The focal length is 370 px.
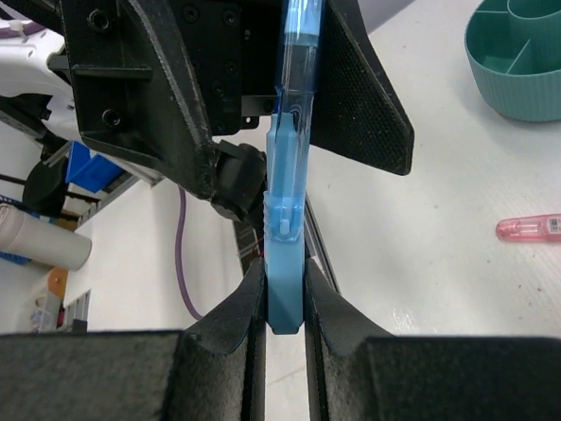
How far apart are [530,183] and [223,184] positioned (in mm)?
337

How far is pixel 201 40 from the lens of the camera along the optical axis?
0.140m

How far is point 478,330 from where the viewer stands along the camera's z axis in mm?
350

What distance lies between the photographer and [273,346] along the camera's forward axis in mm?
468

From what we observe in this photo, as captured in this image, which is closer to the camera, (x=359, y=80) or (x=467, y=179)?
(x=359, y=80)

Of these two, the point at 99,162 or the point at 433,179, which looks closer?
the point at 433,179

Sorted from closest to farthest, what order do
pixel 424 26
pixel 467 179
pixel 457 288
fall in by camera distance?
pixel 457 288, pixel 467 179, pixel 424 26

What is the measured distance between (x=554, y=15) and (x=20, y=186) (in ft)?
8.480

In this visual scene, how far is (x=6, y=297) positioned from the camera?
212.0 centimetres

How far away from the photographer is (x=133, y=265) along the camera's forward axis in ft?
2.388

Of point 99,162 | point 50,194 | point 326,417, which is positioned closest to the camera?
point 326,417

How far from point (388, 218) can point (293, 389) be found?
232mm

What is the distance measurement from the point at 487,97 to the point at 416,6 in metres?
0.274

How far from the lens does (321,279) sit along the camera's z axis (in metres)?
0.115

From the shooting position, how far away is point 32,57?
308 mm

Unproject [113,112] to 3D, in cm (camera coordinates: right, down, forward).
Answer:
(-5.6, -3.3, 12.5)

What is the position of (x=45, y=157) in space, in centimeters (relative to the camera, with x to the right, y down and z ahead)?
(-85.1, -19.2, 136.2)

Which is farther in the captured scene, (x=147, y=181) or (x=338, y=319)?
(x=147, y=181)

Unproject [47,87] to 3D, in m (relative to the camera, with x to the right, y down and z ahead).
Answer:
(-0.227, -0.120, 0.366)

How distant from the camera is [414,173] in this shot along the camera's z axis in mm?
464

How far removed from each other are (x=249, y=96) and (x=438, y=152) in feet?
1.194

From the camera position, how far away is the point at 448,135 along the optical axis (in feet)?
1.503

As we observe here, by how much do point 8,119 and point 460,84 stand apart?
55.3 centimetres
